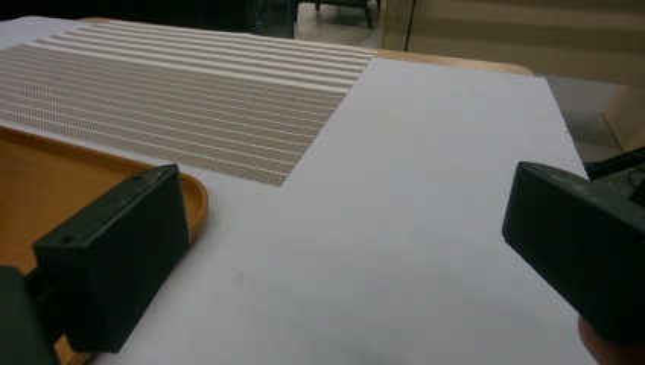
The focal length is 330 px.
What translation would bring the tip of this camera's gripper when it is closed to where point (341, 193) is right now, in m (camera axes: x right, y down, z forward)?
(0.003, 0.001, 0.097)

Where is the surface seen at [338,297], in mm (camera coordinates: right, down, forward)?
(8, 53, 153)

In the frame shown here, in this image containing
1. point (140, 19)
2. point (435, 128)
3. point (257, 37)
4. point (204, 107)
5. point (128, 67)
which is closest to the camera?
point (435, 128)

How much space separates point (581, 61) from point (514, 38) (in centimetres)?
27.1

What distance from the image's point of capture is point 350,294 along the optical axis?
0.154 metres

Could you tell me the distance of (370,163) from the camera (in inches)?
9.27

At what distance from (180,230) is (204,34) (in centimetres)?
48.6

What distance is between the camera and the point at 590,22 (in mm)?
1216

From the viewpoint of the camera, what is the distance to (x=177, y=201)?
76 mm

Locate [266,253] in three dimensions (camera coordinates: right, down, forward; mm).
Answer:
(-29, 37, 173)

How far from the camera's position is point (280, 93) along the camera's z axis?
0.326 metres

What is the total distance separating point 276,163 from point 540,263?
0.588ft

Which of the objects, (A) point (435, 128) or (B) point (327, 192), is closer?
(B) point (327, 192)

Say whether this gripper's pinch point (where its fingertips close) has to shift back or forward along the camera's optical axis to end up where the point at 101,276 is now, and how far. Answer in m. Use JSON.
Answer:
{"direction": "back", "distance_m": 0.058}

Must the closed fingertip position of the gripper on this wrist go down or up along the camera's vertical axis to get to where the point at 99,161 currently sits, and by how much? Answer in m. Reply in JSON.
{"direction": "up", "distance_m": 0.020}

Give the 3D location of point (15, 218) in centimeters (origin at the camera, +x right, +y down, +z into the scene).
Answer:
(-17.3, 2.0, 18.5)

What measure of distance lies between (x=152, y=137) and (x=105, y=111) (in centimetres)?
7.4

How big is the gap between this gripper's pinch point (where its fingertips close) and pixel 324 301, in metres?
0.063

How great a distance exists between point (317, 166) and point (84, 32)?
0.485 meters

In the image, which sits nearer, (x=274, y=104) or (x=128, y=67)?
(x=274, y=104)

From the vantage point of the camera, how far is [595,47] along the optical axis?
1.255 meters

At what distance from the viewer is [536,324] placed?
141 millimetres

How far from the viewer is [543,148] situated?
0.820 feet

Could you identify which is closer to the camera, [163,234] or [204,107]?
[163,234]

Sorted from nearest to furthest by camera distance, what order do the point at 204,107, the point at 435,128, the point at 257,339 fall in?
1. the point at 257,339
2. the point at 435,128
3. the point at 204,107

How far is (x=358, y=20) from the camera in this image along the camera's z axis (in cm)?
332.7

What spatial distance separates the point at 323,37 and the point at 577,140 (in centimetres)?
206.0
